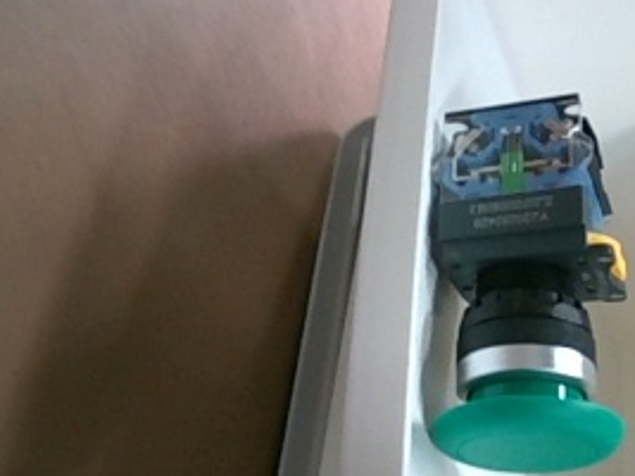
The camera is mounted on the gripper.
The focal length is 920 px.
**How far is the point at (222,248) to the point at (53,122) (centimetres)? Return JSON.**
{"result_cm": 7.9}

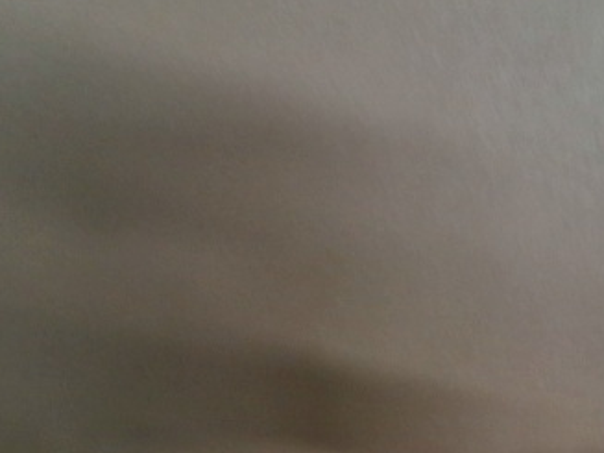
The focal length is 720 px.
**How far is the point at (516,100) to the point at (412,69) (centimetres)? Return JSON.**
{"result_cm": 3.1}

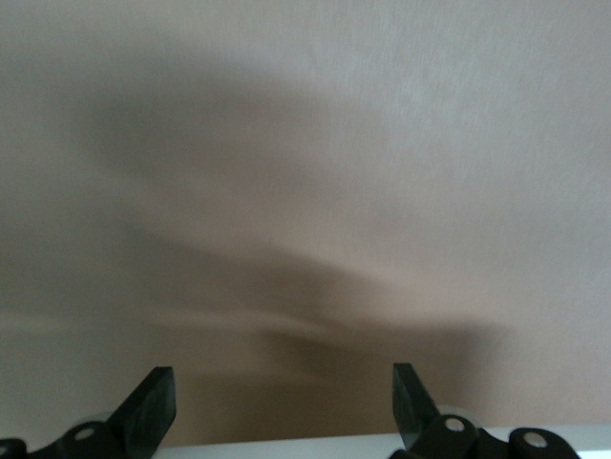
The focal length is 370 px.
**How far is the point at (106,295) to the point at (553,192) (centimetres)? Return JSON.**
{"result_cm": 22.6}

